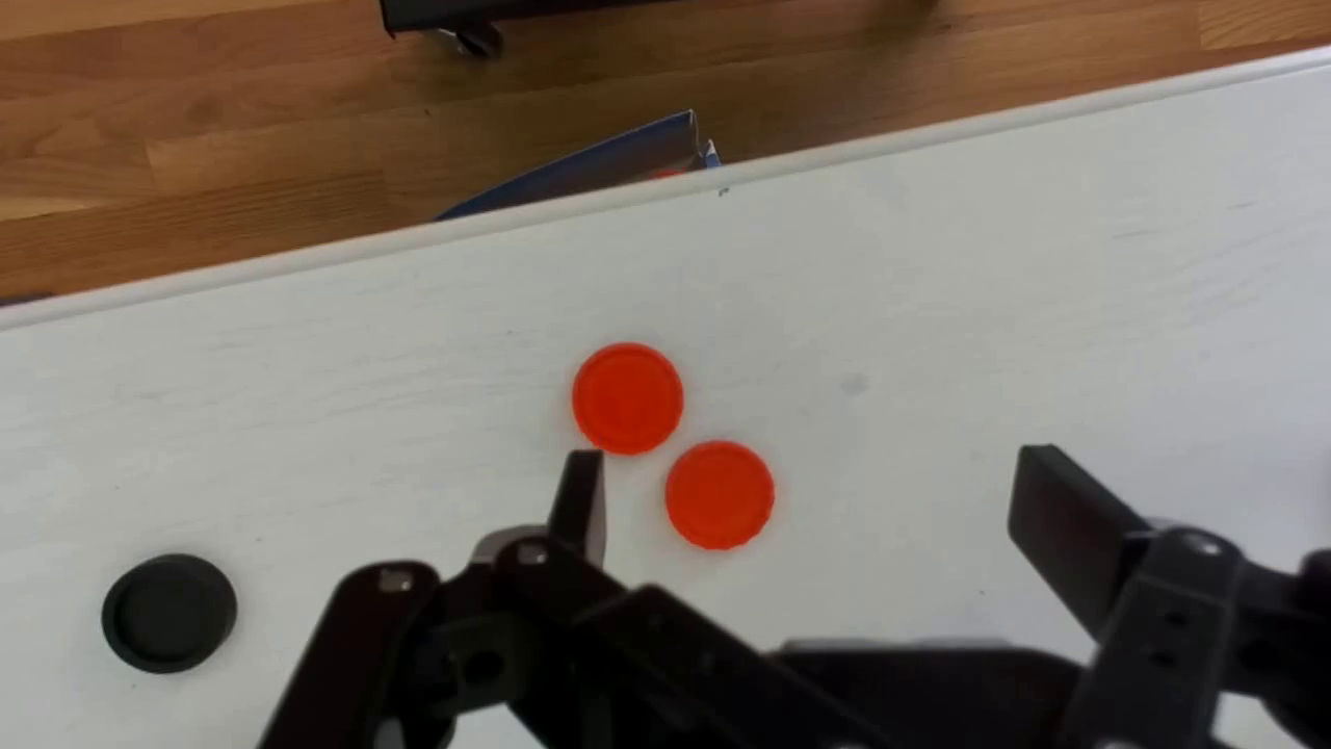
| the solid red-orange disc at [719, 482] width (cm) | 3.1 |
